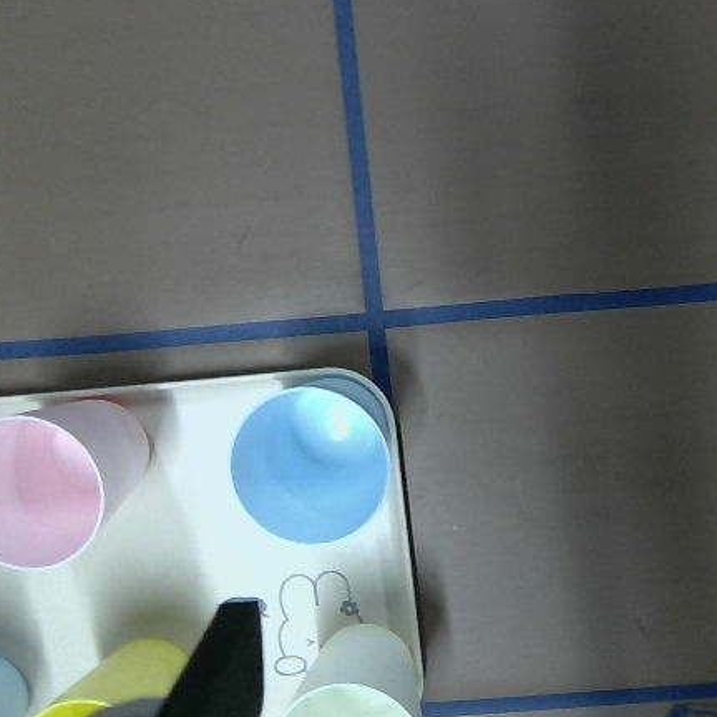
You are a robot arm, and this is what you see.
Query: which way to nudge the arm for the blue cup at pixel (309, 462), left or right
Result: Left.
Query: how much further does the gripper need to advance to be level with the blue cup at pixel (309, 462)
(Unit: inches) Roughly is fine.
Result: 11 inches.
